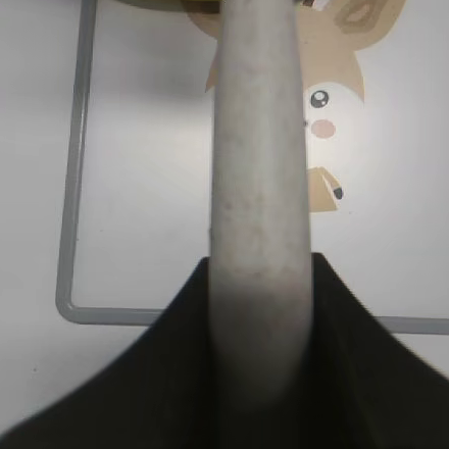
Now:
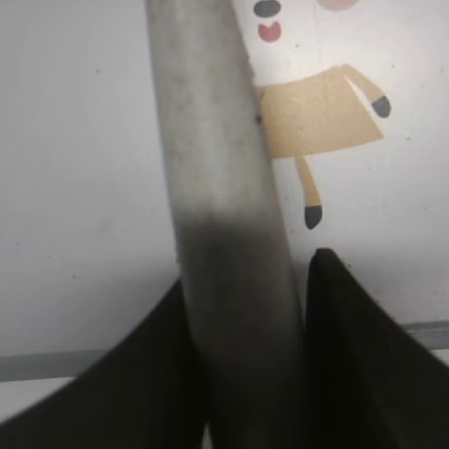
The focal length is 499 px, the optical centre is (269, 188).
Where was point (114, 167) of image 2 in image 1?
[183, 203]
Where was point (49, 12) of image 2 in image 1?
[159, 108]
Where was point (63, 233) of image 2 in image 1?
[146, 236]
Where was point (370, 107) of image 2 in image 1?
[332, 192]
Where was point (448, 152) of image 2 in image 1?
[370, 222]
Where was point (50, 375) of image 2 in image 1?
[124, 322]
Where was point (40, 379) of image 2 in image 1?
[117, 325]
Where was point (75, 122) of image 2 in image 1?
[164, 173]
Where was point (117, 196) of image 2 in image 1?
[183, 219]
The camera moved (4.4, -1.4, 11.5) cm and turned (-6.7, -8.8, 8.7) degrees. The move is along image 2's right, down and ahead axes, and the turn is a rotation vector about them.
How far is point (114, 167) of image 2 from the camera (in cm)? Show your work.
In image 1: (183, 203)
Lens distortion: small
Without the rotation = (183, 203) rotated by (6.7, 8.8, -8.7) degrees = (259, 152)
Disparity in x = 259 - 114 = 145 px
Pixels from centre = 259 - 269 = -10 px
Depth = (focal length * move right - pixels from centre * move ahead) / disparity = (499 * 4.4 - (-10) * 11.5) / 145 = (2195.6 - (-115)) / 145 = 2310.6 / 145 = 15.9 cm
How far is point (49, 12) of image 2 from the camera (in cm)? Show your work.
In image 1: (159, 108)
Lens distortion: small
Without the rotation = (159, 108) rotated by (6.7, 8.8, -8.7) degrees = (220, 61)
Disparity in x = 220 - 49 = 171 px
Pixels from centre = 220 - 269 = -49 px
Depth = (focal length * move right - pixels from centre * move ahead) / disparity = (499 * 4.4 - (-49) * 11.5) / 171 = (2195.6 - (-563.5)) / 171 = 2759.1 / 171 = 16.1 cm
